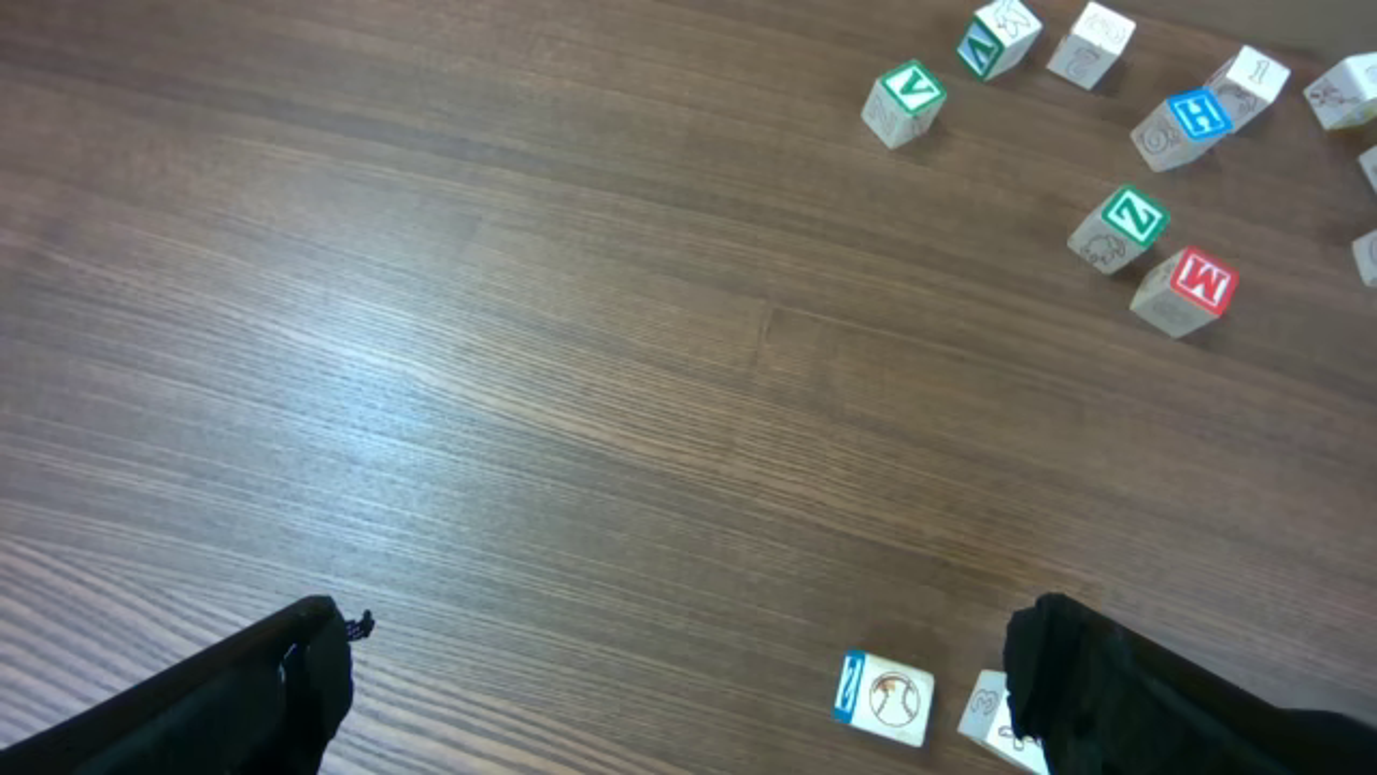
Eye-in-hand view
Operator: the pale wooden cube at pixel <883, 702> broader than 7 centimeters
True or false?
Robot: false
Operator: Depth reading at the pale wooden cube at pixel <883, 702>?
Robot: 28.4 centimeters
Operator: Give an estimate of the distance between the pale wooden cube at pixel <883, 702> and the small wooden cube at pixel <1184, 293>.
Robot: 25.8 centimeters
Operator: Where along the depth axis is the small wooden cube at pixel <1184, 293>, counting from the camera?
Robot: 35.4 centimeters
